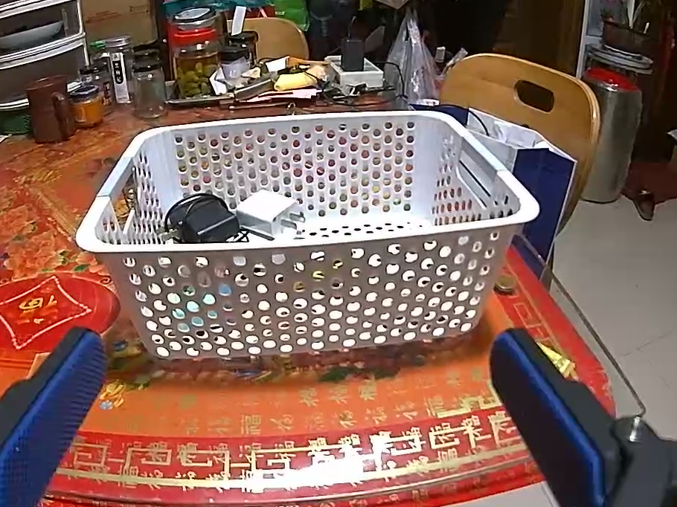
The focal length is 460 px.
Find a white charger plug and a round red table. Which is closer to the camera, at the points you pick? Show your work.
White charger plug: pixel (270, 212), depth: about 40.4 cm
Round red table: pixel (303, 430), depth: about 28.4 cm
Compare the depths: 28.4 < 40.4
Answer: round red table
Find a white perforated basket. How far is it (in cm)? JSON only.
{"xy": [303, 282], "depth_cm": 28.0}
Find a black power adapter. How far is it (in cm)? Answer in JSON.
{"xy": [199, 220], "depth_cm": 39.7}
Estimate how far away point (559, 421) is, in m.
0.072
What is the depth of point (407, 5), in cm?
106.5
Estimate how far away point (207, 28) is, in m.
0.859
